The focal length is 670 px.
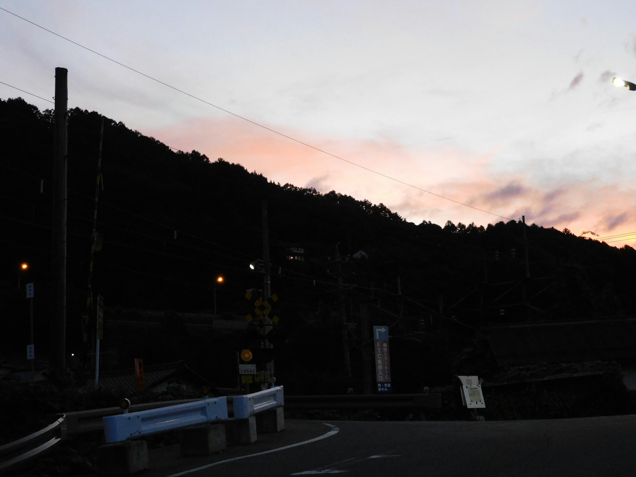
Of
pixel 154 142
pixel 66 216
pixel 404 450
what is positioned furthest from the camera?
pixel 154 142

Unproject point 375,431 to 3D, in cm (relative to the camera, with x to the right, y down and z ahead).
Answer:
(103, 345, 1209)

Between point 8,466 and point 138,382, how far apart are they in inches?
764

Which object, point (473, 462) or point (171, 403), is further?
point (171, 403)

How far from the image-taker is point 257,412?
11.0m

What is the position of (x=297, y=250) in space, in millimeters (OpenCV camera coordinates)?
(-2120, 1203, 70500)

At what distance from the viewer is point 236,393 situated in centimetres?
2095

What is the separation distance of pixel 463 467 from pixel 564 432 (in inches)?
146

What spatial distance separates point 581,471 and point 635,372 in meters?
27.6

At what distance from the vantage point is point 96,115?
1779 inches

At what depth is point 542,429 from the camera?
10812 millimetres

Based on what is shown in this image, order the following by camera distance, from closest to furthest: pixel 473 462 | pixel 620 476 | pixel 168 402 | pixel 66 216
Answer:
pixel 620 476
pixel 473 462
pixel 168 402
pixel 66 216

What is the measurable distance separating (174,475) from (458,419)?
1727cm

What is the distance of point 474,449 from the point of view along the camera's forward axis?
830 cm

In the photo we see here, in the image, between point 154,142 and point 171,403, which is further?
point 154,142

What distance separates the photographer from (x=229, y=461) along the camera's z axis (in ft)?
28.0

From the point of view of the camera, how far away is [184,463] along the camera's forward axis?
28.8ft

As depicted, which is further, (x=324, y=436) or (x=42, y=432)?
(x=324, y=436)

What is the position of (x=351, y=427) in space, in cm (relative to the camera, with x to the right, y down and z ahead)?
(68, 383, 1371)

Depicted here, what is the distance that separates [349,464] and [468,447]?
1801 mm

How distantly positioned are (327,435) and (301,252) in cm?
5876

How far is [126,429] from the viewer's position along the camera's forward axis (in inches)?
316

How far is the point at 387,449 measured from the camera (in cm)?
886
